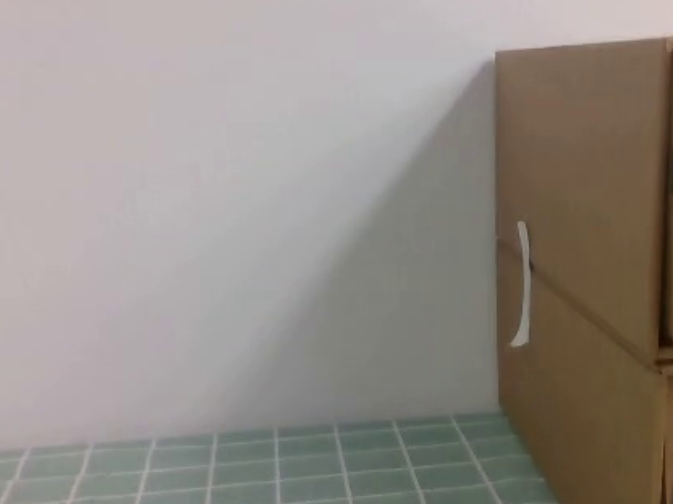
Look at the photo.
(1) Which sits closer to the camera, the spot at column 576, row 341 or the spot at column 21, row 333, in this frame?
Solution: the spot at column 576, row 341
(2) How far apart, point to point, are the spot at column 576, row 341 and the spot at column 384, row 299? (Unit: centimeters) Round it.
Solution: 24 centimeters
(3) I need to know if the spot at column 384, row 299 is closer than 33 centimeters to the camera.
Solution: no
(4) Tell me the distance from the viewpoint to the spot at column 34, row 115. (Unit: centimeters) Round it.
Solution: 75 centimeters
